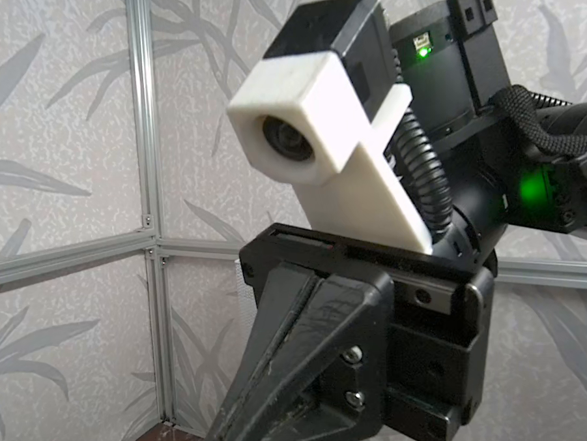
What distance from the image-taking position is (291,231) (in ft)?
0.680

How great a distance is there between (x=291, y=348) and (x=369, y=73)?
3.34 inches

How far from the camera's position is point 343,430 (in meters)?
0.169

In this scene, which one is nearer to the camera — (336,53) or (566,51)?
(336,53)

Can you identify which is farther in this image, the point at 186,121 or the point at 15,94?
the point at 186,121

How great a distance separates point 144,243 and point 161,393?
332 mm

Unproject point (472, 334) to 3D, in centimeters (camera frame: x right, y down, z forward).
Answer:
(6.2, 3.9, 16.1)

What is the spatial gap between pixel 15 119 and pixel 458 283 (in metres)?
0.707

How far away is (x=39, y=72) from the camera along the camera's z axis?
2.262 feet

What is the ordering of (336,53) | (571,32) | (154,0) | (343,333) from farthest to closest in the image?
(154,0) > (571,32) > (343,333) > (336,53)

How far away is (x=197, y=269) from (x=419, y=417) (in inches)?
30.19

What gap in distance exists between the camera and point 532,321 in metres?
0.675

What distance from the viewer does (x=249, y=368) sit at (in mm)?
152

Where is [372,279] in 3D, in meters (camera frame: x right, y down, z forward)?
(0.028, 0.021, 0.164)

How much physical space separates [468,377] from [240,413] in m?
0.084

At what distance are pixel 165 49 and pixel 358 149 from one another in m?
0.829

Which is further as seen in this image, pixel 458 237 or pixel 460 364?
pixel 458 237

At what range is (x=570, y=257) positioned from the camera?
65.3cm

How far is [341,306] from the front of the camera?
15.6cm

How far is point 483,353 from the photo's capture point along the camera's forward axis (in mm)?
170

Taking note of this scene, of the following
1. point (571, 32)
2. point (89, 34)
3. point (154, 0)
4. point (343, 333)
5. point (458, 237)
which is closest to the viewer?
point (343, 333)

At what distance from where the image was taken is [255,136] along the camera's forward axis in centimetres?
14.4

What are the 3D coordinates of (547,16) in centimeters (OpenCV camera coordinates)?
(31.5, -23.4, 64.3)
